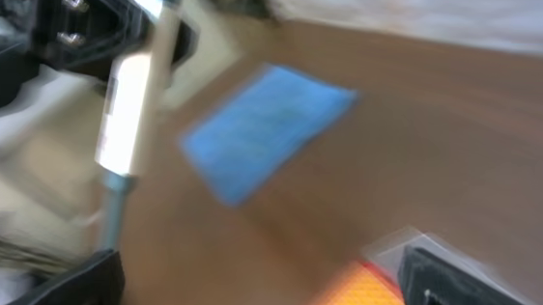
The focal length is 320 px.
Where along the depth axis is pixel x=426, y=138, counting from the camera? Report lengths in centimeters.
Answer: 46.2 centimeters
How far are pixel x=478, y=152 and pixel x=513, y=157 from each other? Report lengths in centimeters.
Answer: 3.6 centimeters
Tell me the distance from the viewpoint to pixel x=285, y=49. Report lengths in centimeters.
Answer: 83.1 centimeters
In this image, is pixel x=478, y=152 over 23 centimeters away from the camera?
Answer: Yes
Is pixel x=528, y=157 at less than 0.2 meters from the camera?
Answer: No
